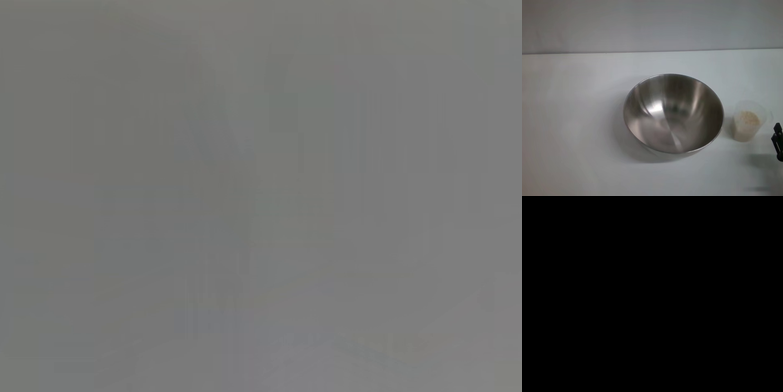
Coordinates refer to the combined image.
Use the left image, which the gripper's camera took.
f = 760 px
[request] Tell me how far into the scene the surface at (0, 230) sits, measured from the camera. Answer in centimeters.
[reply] 49.0 cm
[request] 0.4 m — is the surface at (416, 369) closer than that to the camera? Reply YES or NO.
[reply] NO
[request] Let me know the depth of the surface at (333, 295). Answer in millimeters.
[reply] 504 mm
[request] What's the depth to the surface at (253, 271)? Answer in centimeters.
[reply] 50.0 cm
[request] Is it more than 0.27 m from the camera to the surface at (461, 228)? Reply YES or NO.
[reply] YES
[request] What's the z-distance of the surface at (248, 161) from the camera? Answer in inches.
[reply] 19.4 in
